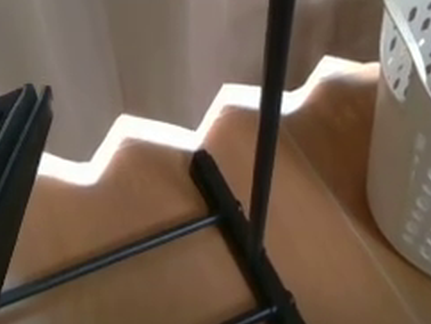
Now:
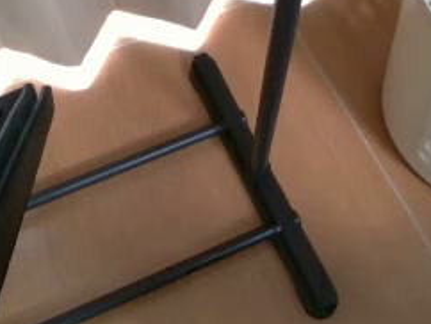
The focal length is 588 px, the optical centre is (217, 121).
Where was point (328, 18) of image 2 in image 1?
[316, 122]
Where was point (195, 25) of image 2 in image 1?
[194, 127]
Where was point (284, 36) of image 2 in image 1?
[271, 114]
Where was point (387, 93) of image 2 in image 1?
[370, 182]
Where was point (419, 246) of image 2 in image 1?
out of view
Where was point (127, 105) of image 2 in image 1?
[131, 199]
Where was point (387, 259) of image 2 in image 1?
out of view
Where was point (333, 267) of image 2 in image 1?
out of view
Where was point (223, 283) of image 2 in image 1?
out of view
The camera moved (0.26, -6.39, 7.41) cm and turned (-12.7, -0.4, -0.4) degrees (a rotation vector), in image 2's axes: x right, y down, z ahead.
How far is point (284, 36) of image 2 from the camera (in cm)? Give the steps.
In image 1: (271, 114)
Lens distortion: small
Corrected for the turn = (271, 114) rotated by (12.7, 0.4, 0.4) degrees = (277, -19)
Parallax in y = -19 - 36 = -55 px
Pixels from centre = -19 - 121 = -140 px
Depth = (focal length · move down - pixels from centre · move ahead) / parallax = (588 · (-6.39) - (-140) · 7.41) / (-55) = (-3757.32 - (-1037.4)) / (-55) = -2719.92 / (-55) = 49.5 cm
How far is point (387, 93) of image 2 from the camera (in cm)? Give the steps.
In image 1: (370, 182)
Lens distortion: small
Corrected for the turn = (370, 182) rotated by (12.7, 0.4, 0.4) degrees = (375, 52)
Parallax in y = 52 - 93 = -41 px
Pixels from centre = 52 - 121 = -69 px
Depth = (focal length · move down - pixels from centre · move ahead) / parallax = (588 · (-6.39) - (-69) · 7.41) / (-41) = (-3757.32 - (-511.29)) / (-41) = -3246.03 / (-41) = 79.2 cm
